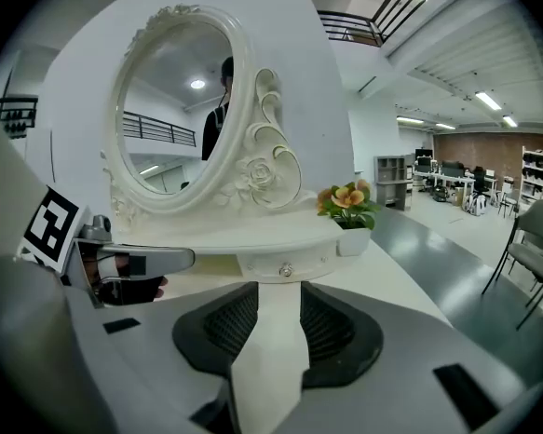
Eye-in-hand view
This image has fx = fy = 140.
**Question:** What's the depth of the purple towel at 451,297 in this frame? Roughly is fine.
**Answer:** Purple towel not found

